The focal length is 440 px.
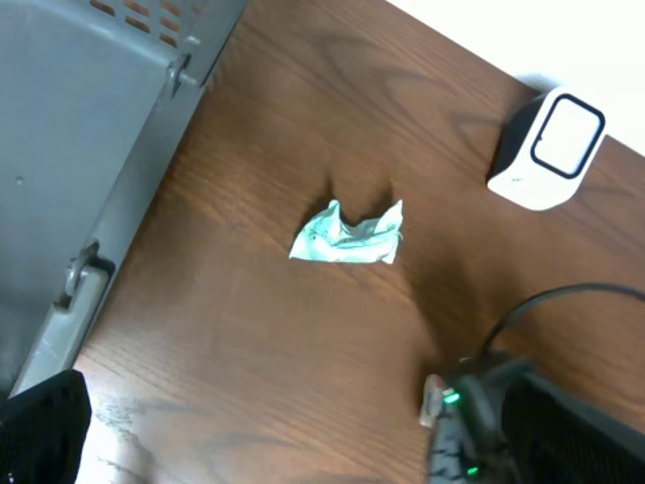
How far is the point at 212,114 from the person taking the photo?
0.490 m

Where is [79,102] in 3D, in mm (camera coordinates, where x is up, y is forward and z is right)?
(148, 444, -258)

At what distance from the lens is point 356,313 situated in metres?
0.509

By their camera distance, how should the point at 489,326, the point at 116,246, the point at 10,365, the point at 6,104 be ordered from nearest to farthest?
the point at 116,246
the point at 10,365
the point at 6,104
the point at 489,326

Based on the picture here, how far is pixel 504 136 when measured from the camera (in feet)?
1.960

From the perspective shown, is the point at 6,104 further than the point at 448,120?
No

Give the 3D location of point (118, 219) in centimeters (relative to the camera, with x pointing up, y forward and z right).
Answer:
(1.5, 28.0, -13.5)

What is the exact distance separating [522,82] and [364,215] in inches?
12.30

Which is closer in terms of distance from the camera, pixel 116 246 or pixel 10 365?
pixel 116 246

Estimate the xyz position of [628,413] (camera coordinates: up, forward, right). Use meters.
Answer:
(-0.226, 0.599, 0.402)

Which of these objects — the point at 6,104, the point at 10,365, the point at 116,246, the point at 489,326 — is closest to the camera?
the point at 116,246

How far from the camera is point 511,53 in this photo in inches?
23.12

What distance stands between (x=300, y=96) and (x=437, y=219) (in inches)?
8.95

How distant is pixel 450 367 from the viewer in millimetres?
532

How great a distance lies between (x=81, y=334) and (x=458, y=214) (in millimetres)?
455

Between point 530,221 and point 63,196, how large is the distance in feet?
1.854

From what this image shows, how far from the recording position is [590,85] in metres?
0.588

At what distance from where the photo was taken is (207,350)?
454 mm

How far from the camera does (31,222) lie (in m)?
0.416

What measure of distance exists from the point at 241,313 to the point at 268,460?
157mm

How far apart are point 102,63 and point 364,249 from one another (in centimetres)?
35.2

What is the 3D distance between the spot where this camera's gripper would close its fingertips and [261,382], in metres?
0.394

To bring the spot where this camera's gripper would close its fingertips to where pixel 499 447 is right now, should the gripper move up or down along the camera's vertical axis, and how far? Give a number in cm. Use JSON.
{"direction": "down", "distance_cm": 11.1}

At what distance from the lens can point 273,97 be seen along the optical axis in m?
0.514

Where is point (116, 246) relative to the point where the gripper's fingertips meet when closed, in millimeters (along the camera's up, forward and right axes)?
(31, 183, -128)

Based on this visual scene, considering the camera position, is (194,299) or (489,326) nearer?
(194,299)

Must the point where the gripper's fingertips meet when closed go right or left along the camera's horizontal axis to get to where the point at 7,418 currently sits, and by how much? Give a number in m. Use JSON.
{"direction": "left", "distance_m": 0.046}
